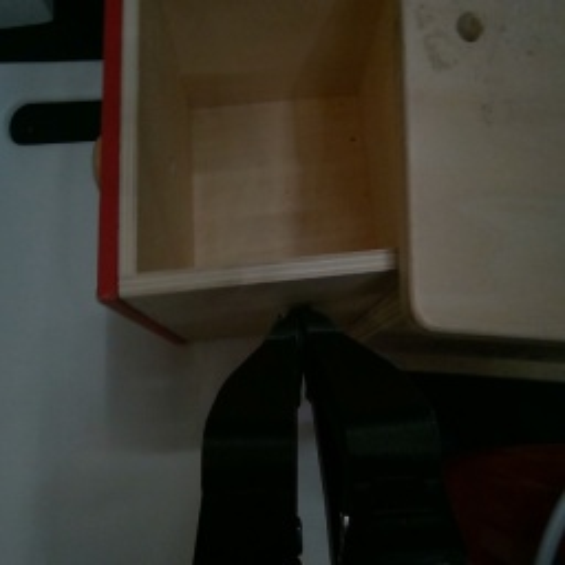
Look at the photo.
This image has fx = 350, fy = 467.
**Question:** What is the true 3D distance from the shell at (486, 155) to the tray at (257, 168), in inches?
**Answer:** 5.0 in

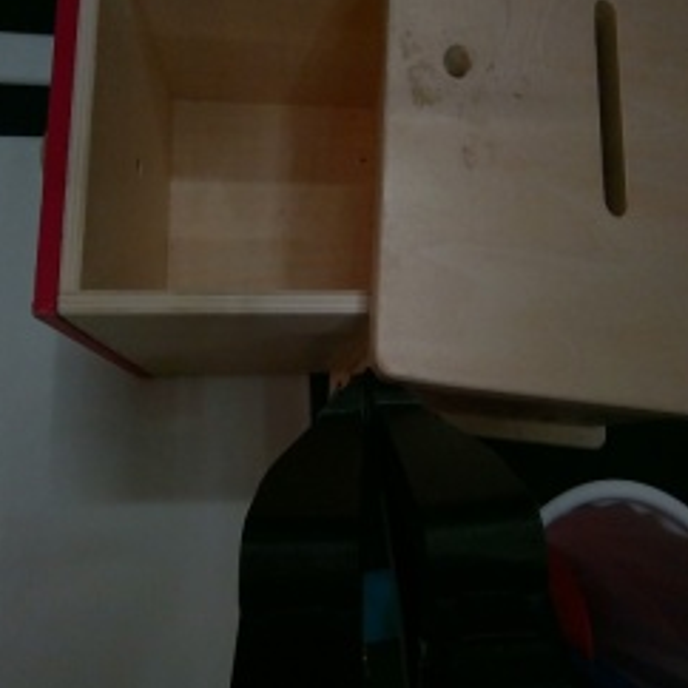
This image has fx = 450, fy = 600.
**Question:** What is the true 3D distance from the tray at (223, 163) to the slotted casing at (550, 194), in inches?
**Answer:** 6.3 in

